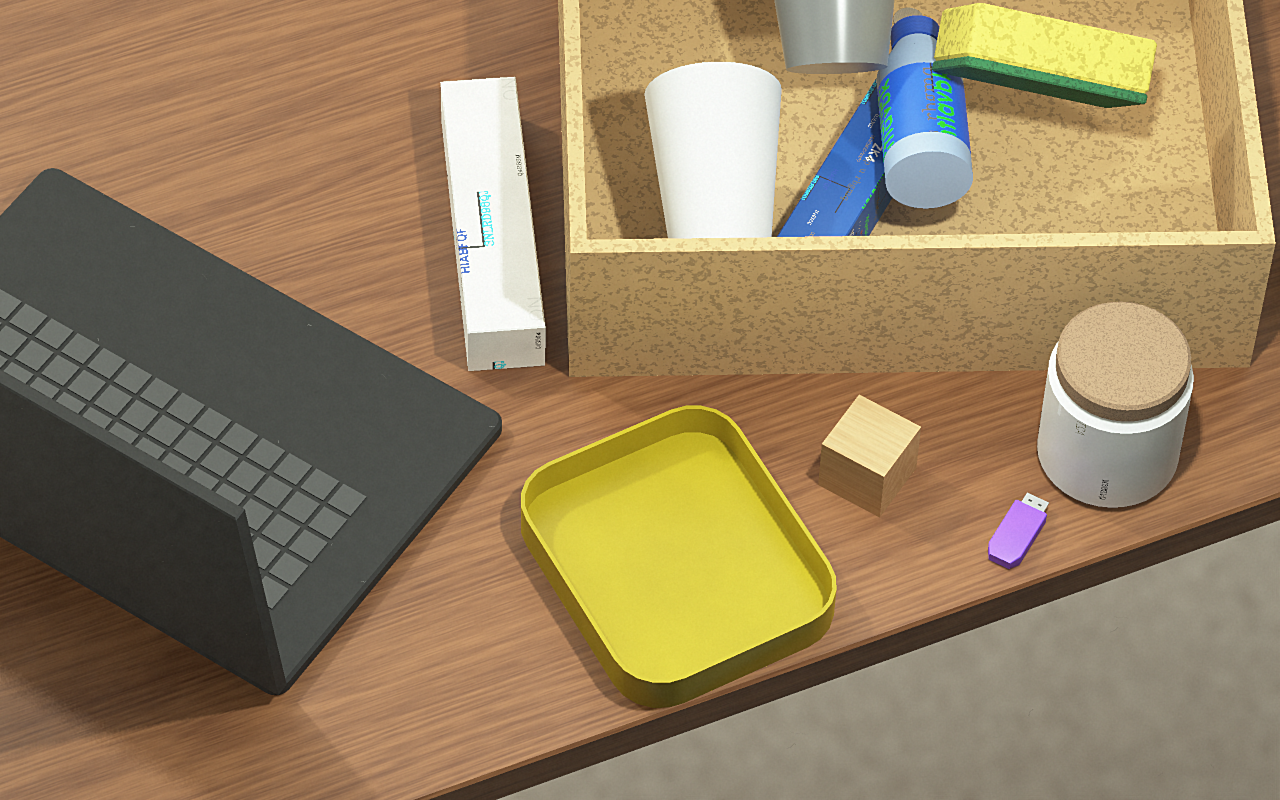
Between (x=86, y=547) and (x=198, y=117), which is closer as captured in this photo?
(x=86, y=547)

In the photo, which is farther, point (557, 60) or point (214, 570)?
point (557, 60)

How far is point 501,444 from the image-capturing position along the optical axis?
2829 millimetres

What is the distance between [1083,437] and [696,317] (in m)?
0.235

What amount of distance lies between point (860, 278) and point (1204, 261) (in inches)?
7.72

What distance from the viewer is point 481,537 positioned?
109.90 inches

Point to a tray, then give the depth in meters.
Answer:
(677,556), 2.783 meters

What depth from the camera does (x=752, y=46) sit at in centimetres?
300.2

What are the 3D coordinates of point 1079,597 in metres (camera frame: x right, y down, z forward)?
(0.321, 0.144, 3.574)

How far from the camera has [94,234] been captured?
2.897m

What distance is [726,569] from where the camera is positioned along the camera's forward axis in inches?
109.39

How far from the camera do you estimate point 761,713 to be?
3511 millimetres

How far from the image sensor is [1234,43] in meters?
2.859

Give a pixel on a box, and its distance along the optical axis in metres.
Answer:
(492, 224), 2.873 metres

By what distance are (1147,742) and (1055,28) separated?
83.9 cm

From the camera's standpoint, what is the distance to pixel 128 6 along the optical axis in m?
3.014

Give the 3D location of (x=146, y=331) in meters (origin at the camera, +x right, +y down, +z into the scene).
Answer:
(-0.288, -0.040, 2.856)

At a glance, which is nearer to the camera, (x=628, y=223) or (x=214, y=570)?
(x=214, y=570)
